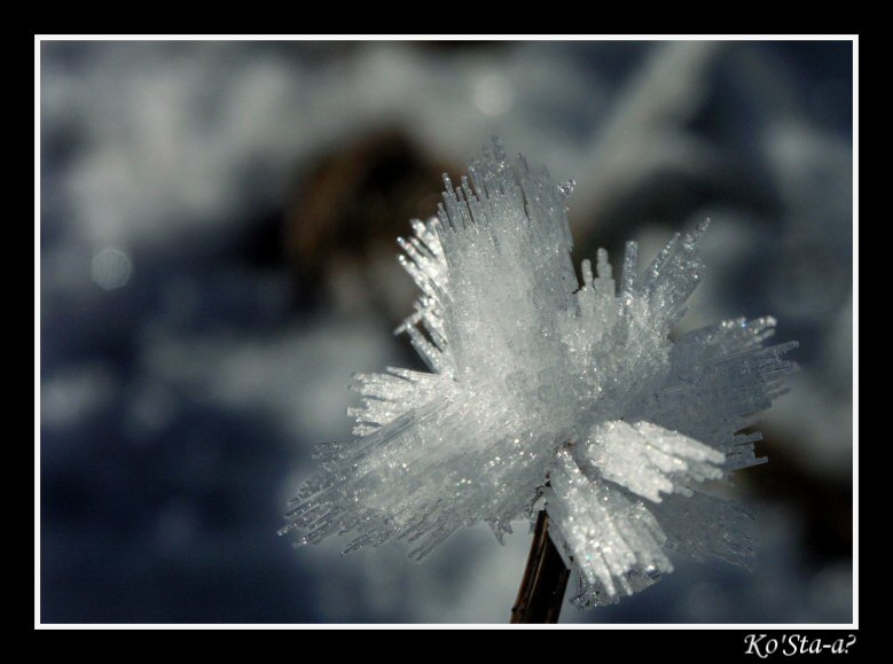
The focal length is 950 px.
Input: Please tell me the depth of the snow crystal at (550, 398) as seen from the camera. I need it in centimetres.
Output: 7.4
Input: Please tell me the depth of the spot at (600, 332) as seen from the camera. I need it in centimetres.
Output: 7.7
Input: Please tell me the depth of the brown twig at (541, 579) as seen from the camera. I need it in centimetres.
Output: 7.5
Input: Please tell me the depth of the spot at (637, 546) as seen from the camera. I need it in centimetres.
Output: 6.9
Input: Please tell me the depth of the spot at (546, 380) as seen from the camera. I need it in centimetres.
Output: 7.4
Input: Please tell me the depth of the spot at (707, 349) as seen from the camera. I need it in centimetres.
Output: 7.8
